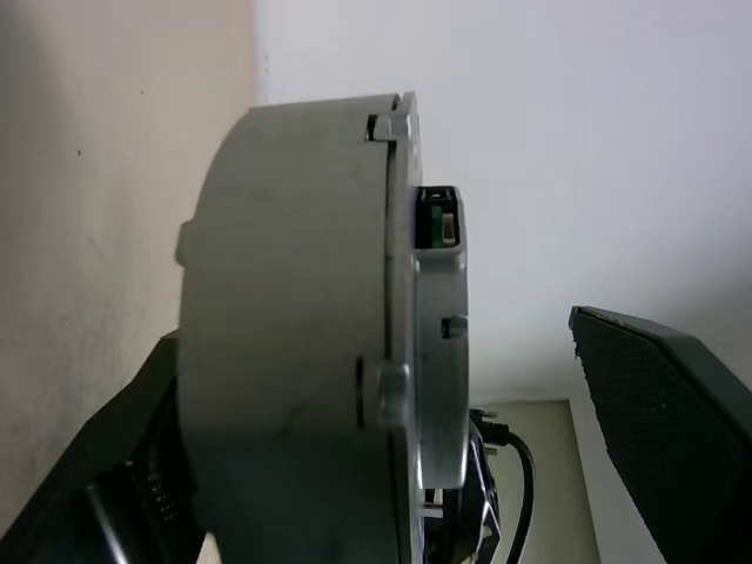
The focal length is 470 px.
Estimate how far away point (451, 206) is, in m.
0.076
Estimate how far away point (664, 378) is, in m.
0.069
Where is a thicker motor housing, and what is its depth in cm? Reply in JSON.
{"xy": [288, 353], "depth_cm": 6.0}
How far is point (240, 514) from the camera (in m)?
0.065
